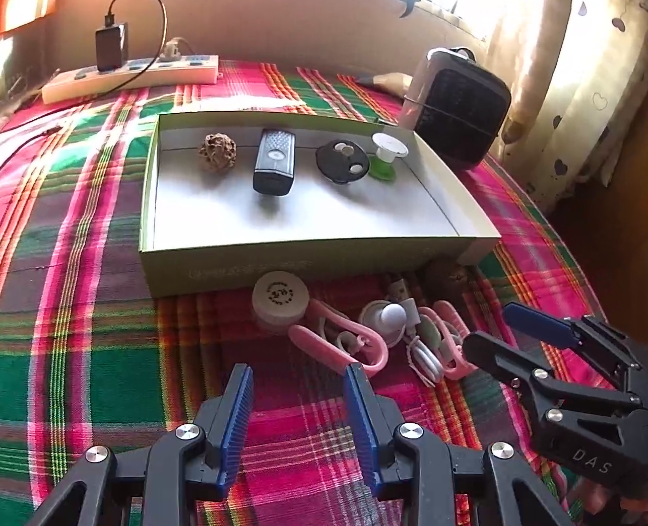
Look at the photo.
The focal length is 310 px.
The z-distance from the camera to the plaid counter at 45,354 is 0.104 m.
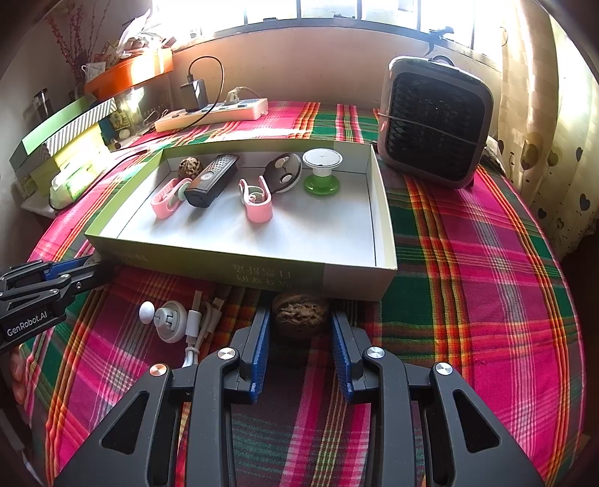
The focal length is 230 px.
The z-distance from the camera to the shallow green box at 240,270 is 0.127 m.
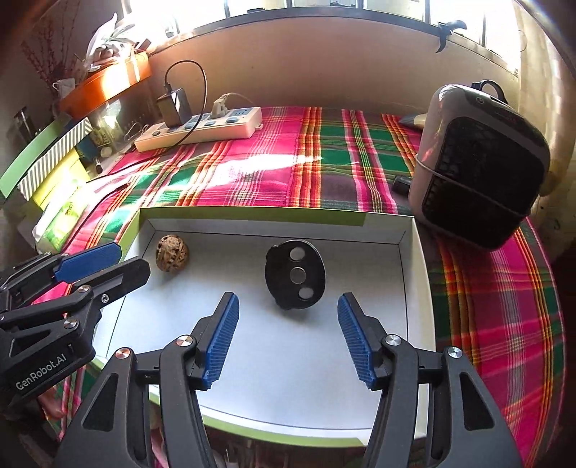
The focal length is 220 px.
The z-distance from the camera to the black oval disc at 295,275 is 0.142 m.
